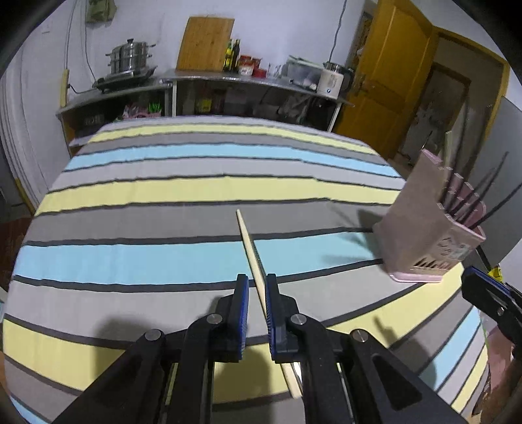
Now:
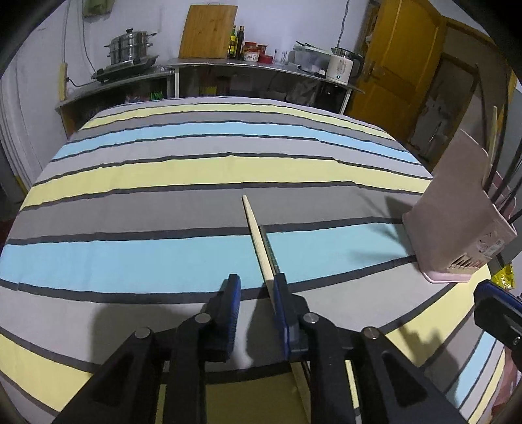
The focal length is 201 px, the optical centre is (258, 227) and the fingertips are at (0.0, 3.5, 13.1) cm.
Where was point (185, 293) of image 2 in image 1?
[194, 284]
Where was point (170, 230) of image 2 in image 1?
[179, 237]
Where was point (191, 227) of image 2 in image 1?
[195, 235]
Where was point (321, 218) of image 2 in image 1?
[299, 228]
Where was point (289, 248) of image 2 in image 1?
[272, 252]
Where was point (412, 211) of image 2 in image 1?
[382, 221]
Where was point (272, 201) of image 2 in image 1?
[260, 215]
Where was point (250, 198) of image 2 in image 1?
[242, 213]
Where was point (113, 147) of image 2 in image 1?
[124, 164]
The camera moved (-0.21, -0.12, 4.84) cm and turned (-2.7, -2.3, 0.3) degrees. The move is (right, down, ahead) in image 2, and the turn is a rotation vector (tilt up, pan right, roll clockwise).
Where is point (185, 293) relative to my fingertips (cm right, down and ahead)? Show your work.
Match in image 1: (194, 284)
Lens distortion: small
Without the rotation = (194, 284) rotated by (2.7, 2.3, -0.3) degrees = (204, 274)
Disparity in x = 204 - 185 = 19 px
Pixels from centre = 204 - 258 = -54 px
Depth = (focal length * move right - pixels from centre * move ahead) / disparity = (201 * (-0.21) - (-54) * 4.84) / 19 = (-42.21 - (-261.36)) / 19 = 219.15 / 19 = 11.5 cm
Right of the camera ≈ -4.5 cm
Down from the camera ≈ 4.1 cm
Offset = (right, down, depth) - fingertips = (-4.5, 4.1, 11.5) - (0.0, 3.5, 13.1) = (-4.5, 0.6, -1.6) cm
Between the fingers? maybe
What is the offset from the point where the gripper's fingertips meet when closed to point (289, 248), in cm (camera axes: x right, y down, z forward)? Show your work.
Match in image 1: (272, 252)
Lens distortion: small
Without the rotation = (272, 252) rotated by (2.7, 2.3, -0.3) degrees = (280, 242)
Disparity in x = 280 - 289 = -9 px, too small to triangulate
Depth ≈ 15.1 cm
Right of the camera = (x - centre x) * depth / focal length = (289 - 258) * 15.1 / 201 = 2.3 cm
Down from the camera = (y - centre y) * depth / focal length = (248 - 227) * 15.1 / 201 = 1.6 cm
Offset = (right, down, depth) - fingertips = (2.3, 1.6, 15.1) - (0.0, 3.5, 13.1) = (2.3, -1.9, 2.0) cm
Between the fingers? no
